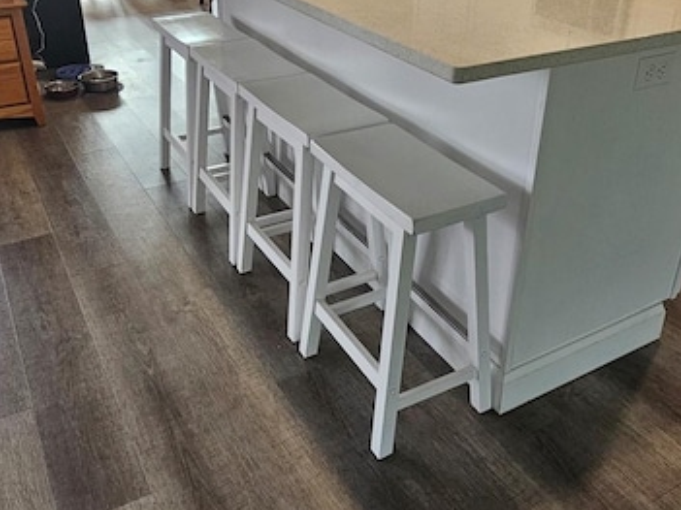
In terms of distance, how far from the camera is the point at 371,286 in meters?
2.01

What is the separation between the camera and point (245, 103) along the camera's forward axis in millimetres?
2001

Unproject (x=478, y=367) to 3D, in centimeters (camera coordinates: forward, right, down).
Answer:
(159, 33, 26)

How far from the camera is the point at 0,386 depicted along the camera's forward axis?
1.77 meters

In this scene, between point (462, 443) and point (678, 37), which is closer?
point (678, 37)

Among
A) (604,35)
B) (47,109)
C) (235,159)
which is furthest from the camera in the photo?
(47,109)

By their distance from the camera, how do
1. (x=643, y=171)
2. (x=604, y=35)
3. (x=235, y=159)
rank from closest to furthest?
1. (x=604, y=35)
2. (x=643, y=171)
3. (x=235, y=159)

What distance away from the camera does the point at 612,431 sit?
1628 mm

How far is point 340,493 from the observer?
149 cm

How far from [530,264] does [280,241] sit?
106 centimetres

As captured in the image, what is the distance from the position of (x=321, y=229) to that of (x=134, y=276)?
0.84m

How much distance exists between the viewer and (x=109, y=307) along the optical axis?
2.02 m

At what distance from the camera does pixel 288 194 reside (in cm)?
247

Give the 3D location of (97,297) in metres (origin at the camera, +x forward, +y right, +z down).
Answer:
(2.06, -0.72, 0.12)

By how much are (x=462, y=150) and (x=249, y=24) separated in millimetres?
1338

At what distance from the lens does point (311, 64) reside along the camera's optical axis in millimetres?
2183

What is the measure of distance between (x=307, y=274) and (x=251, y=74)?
643 millimetres

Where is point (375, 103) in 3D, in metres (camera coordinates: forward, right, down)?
(1.89, 0.10, -0.44)

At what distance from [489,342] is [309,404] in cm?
47

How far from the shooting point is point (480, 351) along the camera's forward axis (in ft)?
5.15

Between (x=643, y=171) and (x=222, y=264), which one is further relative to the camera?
(x=222, y=264)

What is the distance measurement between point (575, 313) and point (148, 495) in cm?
106

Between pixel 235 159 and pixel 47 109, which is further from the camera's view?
pixel 47 109
